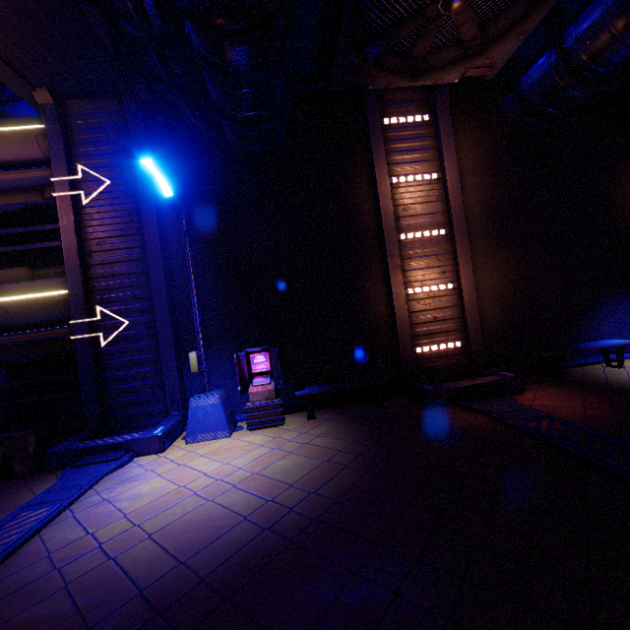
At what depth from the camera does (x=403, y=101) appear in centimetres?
942

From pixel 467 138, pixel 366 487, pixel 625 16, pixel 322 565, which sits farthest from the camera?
pixel 467 138

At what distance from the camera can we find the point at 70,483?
19.5 ft

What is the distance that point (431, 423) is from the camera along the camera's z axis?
6.64m

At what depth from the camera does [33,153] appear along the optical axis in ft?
29.4

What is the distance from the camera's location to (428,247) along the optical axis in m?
9.42

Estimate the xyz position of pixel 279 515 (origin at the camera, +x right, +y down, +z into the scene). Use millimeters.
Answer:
(-479, 2673, 4203)

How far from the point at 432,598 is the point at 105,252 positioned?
9.95 m

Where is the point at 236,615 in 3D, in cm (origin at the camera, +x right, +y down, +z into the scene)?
(-70, 269, 282)

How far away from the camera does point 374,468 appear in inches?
201

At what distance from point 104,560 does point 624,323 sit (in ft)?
46.6

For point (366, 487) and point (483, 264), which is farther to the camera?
point (483, 264)

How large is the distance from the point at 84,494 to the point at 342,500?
4.67 metres

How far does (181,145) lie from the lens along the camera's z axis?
9.09m

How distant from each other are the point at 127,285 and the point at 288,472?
6773 millimetres

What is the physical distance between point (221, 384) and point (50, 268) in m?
6.56

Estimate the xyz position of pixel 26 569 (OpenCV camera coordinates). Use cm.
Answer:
(-351, 309, 382)

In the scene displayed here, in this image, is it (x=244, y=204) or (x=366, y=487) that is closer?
(x=366, y=487)

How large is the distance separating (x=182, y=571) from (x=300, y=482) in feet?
6.43

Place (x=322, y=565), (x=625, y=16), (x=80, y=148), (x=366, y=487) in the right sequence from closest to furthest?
(x=322, y=565) < (x=366, y=487) < (x=625, y=16) < (x=80, y=148)

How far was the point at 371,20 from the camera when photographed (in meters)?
6.86

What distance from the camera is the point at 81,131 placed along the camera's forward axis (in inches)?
342

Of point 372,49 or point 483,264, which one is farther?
point 483,264
